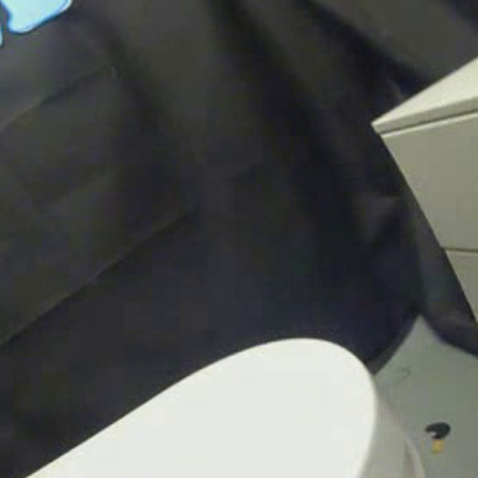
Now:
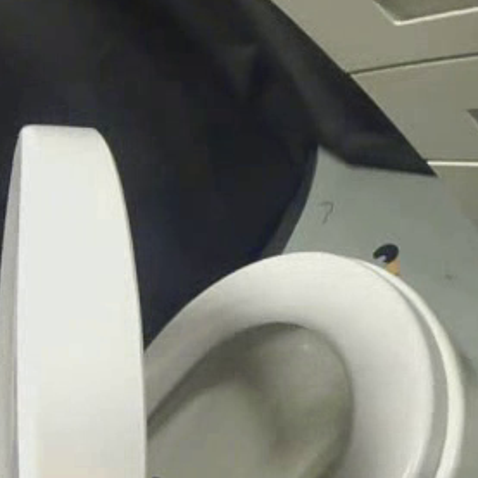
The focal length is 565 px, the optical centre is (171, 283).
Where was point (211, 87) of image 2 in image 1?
[343, 223]
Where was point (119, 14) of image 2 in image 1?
[286, 130]
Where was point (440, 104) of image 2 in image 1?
out of view
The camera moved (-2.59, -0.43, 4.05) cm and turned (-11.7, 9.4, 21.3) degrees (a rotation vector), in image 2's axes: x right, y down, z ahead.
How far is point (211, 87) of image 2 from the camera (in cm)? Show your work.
Same point in image 1: (343, 223)
Lens distortion: too large to triangulate
Depth: about 116.1 cm
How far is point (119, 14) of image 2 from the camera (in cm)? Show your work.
Same point in image 1: (286, 130)
Lens distortion: too large to triangulate
Depth: about 106.0 cm
